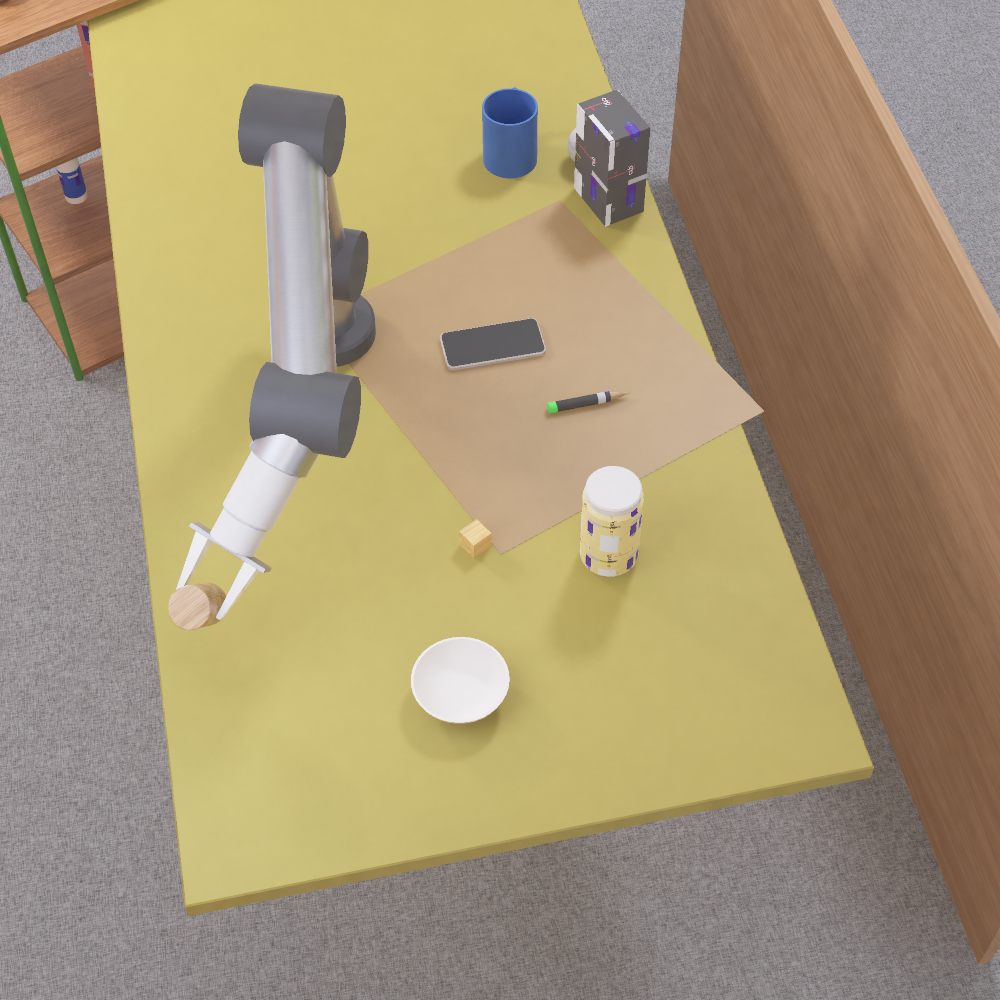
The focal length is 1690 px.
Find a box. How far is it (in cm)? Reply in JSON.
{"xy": [611, 157], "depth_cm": 242.4}
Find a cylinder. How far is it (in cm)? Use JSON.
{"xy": [196, 605], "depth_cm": 197.7}
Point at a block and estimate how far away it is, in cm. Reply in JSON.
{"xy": [475, 538], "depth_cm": 216.1}
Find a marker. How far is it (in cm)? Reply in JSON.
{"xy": [583, 401], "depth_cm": 231.4}
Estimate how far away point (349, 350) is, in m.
2.350
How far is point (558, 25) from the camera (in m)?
2.815
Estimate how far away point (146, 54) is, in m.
2.780
